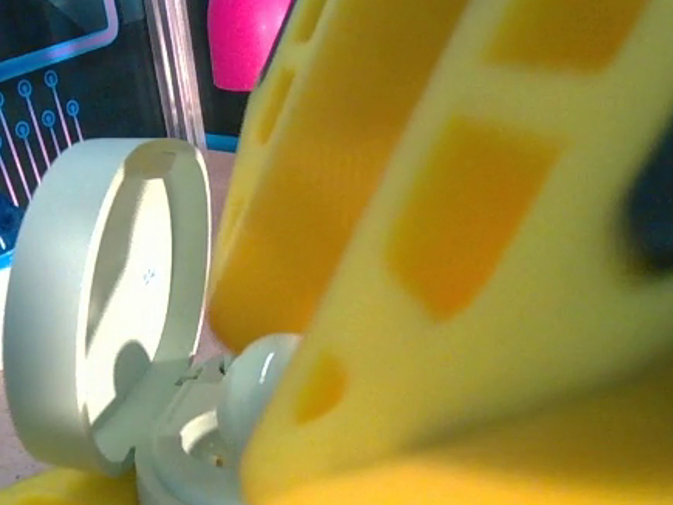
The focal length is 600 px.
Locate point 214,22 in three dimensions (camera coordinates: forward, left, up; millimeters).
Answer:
(482, 99, 187)

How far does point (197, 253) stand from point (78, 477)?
0.043 metres

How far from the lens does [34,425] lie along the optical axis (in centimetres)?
5.8

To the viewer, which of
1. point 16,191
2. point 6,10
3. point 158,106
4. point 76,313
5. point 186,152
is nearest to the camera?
point 76,313

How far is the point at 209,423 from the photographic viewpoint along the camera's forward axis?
0.240 ft

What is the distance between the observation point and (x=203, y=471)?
63 mm

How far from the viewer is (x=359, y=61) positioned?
2.53 inches

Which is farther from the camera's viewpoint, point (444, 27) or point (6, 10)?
point (6, 10)

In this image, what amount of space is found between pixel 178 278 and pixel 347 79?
5.1cm

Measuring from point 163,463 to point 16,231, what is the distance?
37.5 centimetres

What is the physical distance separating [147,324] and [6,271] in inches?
13.39

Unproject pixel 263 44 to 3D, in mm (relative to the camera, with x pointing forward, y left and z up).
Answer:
(478, 58, 166)

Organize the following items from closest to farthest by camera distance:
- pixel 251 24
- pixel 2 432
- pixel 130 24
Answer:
pixel 2 432, pixel 251 24, pixel 130 24

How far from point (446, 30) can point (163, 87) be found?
2.590 feet

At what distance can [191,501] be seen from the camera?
2.35 inches

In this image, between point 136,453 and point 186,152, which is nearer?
point 136,453

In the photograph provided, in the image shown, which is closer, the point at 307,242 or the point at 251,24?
the point at 307,242

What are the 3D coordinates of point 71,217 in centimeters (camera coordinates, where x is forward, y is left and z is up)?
(5.9, 2.7, 0.4)

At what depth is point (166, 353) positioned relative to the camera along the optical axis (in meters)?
0.094

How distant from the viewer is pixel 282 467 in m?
0.039

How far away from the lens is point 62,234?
58mm

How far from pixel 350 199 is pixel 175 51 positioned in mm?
772

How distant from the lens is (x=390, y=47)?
0.064 metres
